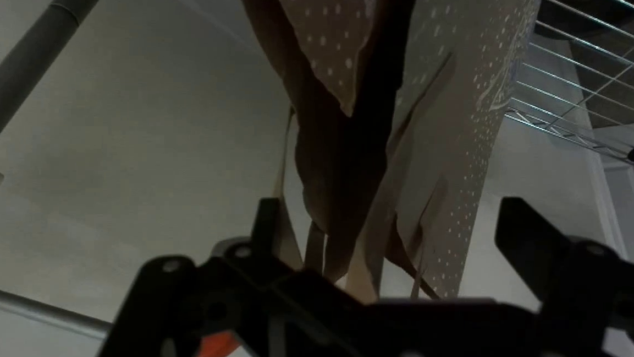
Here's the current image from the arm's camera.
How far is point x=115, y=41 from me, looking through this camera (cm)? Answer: 56.4 centimetres.
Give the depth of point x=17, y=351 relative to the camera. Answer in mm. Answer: 387 millimetres.
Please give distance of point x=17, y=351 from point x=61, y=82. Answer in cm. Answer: 31.1 centimetres.
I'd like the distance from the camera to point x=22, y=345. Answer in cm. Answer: 39.0 centimetres.
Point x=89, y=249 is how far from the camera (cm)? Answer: 45.0 centimetres.
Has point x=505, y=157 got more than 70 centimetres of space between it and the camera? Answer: Yep.
